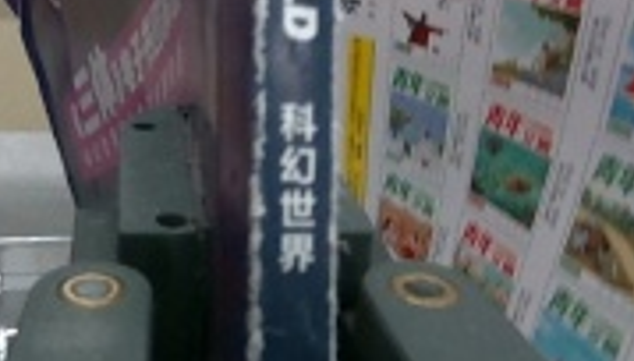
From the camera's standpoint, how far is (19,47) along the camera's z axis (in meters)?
1.353

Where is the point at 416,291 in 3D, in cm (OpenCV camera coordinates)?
(0.9, 1.0, 7.6)

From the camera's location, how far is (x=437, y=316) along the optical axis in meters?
0.072

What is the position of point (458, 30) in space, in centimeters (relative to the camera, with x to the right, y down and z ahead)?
(3.6, -4.0, 21.4)

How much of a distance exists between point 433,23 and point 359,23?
0.028 m

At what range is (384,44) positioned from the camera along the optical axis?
23.5cm

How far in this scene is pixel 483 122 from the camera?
216 mm

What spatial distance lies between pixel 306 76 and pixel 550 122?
0.148 m

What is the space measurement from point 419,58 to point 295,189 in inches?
6.68

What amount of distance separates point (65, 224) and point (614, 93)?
1758 mm

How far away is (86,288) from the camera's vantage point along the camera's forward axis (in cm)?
7.0

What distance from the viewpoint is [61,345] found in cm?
6.2

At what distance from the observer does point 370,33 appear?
238mm

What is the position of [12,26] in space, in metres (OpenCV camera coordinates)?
(-0.558, -0.283, 1.327)

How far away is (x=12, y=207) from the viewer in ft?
5.970

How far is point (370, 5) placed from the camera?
235mm
